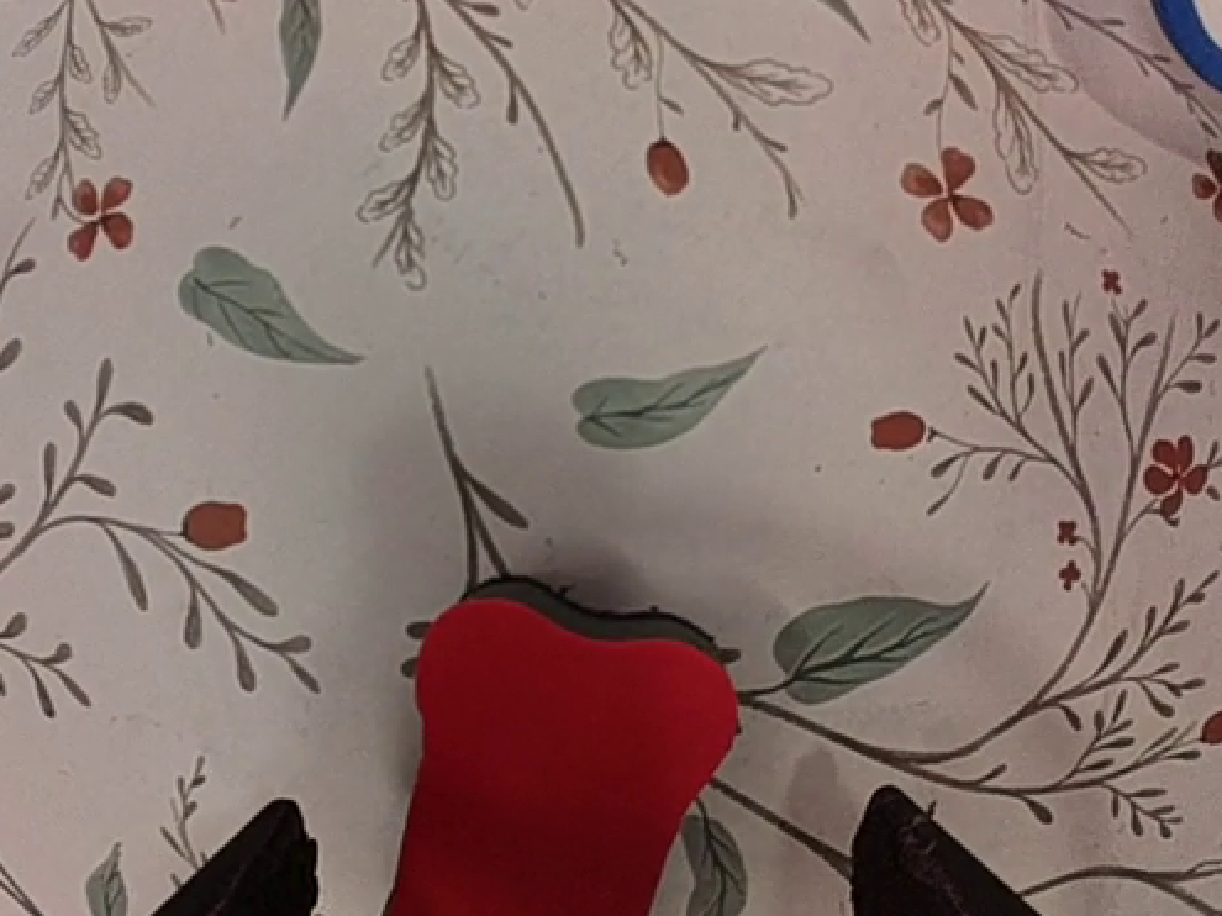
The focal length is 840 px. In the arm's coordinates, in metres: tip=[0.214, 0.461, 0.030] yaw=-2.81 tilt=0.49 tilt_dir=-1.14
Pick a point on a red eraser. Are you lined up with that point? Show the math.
Red eraser: at (576, 746)
Going straight down, the gripper lands at: (582, 841)
Gap right in the image ≈ 0.000 m
Gap up in the image ≈ 0.014 m
Image right, in the arm's axes = (cos(yaw), sin(yaw)) = (cos(-2.81), sin(-2.81)) = (-0.946, -0.326)
Image up, in the arm's axes = (-sin(yaw), cos(yaw)) = (0.326, -0.946)
Move = gap right × image right + gap up × image up = 0.000 × (-0.946, -0.326) + 0.014 × (0.326, -0.946) = (0.005, -0.013) m
Goal = tip + move = (0.214, 0.461) + (0.005, -0.013) = (0.219, 0.448) m
Distance to move = √(0.005² + (-0.013)²) = 0.014 m
Lined up (within 0.02 m)? 0.014 < 0.02, so yes
